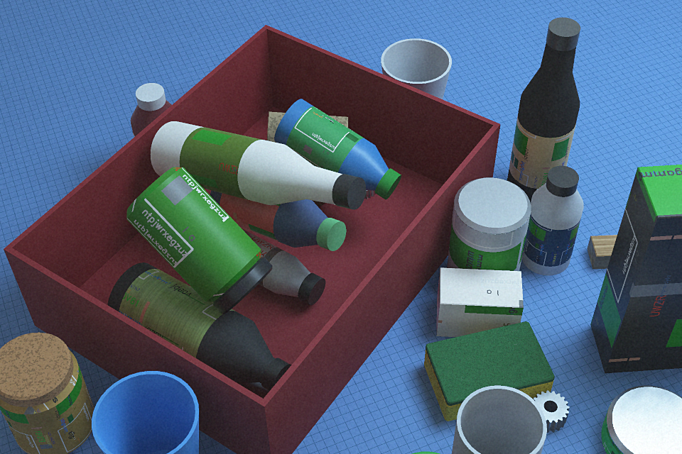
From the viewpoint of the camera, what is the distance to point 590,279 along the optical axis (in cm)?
104.0

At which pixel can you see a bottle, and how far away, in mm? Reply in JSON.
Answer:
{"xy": [250, 167], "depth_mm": 938}

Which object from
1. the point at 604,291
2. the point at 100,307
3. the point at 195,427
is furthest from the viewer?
the point at 604,291

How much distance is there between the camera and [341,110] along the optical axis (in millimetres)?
1148

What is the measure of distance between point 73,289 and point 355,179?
10.58 inches

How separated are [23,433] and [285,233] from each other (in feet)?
0.98

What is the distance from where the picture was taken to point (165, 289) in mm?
940

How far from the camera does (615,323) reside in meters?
0.92

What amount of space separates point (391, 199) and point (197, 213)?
297mm

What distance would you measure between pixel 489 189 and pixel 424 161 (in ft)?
0.52

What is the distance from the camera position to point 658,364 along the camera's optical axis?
0.96 meters

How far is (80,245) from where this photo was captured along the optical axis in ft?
3.31

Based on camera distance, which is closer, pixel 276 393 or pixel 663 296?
pixel 276 393

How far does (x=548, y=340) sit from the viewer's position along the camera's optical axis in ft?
3.25

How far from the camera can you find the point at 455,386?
916 mm

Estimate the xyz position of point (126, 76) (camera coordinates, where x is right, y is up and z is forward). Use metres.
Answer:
(-0.271, 0.189, 1.263)

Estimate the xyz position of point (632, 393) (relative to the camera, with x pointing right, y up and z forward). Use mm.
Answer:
(265, -151, 909)

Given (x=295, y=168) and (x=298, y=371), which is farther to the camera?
(x=295, y=168)
